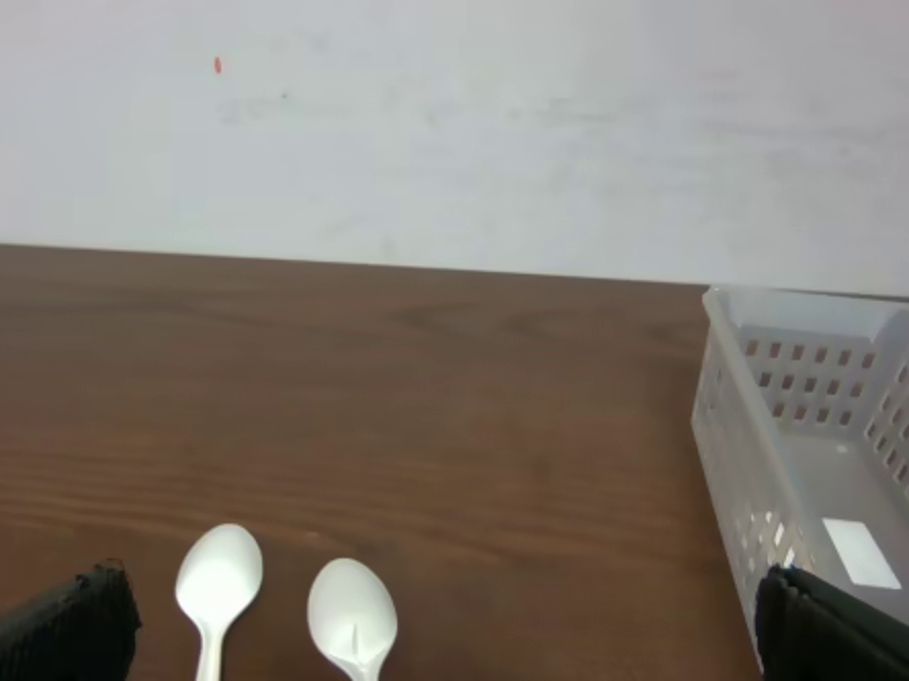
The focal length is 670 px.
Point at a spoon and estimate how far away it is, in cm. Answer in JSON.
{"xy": [349, 604], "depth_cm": 29.0}
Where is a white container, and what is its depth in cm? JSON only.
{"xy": [864, 426], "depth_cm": 39.1}
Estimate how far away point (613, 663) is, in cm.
27.6
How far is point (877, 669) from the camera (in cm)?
6.9
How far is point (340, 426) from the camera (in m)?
0.41
